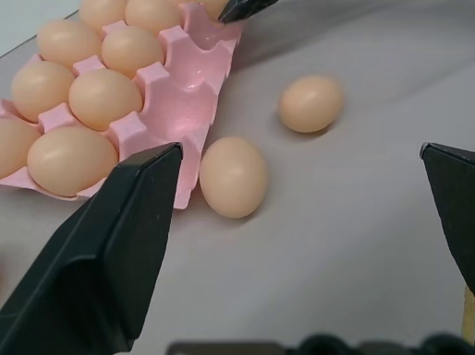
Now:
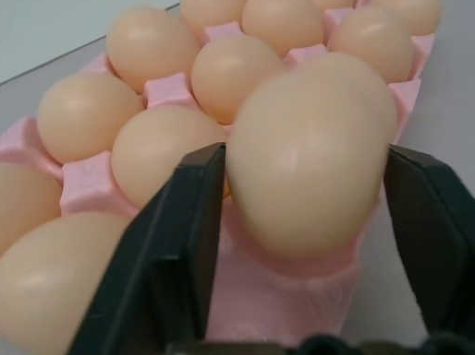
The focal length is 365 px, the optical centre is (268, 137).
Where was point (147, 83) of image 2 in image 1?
[74, 64]
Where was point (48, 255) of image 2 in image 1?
[54, 143]
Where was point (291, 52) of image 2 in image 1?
[160, 32]
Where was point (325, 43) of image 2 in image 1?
[182, 24]
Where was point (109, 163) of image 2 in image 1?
[68, 107]
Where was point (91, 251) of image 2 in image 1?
[75, 138]
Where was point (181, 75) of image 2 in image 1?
[95, 56]
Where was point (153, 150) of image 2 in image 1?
[93, 91]
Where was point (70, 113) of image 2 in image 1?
[34, 86]
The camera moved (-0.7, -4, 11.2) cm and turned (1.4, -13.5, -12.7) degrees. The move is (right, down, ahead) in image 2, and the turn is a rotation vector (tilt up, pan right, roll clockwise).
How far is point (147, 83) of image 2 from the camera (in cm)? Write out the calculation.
Match in image 1: (74, 64)
Lens distortion: small
Corrected for the turn = (74, 64) rotated by (-1.4, 13.5, 12.7) degrees = (191, 51)
Disparity in x = 191 - 147 = 44 px
Pixels from centre = 191 - 268 = -77 px
Depth = (focal length × move right - pixels from centre × move ahead) / disparity = (365 × (-0.7) - (-77) × 11.2) / 44 = (-255.5 - (-862.4)) / 44 = 606.9 / 44 = 13.8 cm
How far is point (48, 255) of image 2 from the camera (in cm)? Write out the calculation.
Match in image 1: (54, 143)
Lens distortion: small
Corrected for the turn = (54, 143) rotated by (-1.4, 13.5, 12.7) degrees = (159, 117)
Disparity in y = 117 - 255 = -138 px
Pixels from centre = 117 - 137 = -20 px
Depth = (focal length × move down - pixels from centre × move ahead) / disparity = (365 × (-4) - (-20) × 11.2) / (-138) = (-1460 - (-224)) / (-138) = -1236 / (-138) = 9.0 cm
